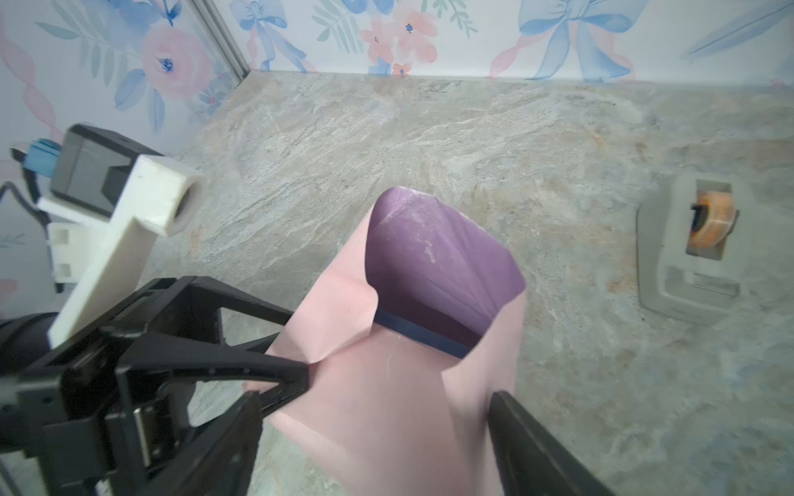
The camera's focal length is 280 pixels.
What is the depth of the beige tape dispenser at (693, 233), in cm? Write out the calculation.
Actual size ≈ 12.3 cm
Edges: (684, 320), (700, 172)
Size in pixels = √((700 - 684)² + (320 - 172)²) = 149 px
Distance = focal length × actual size / size in pixels = 280 × 12.3 / 149 = 23.1 cm
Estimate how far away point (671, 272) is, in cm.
23.5
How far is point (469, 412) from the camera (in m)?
0.090
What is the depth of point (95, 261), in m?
0.121
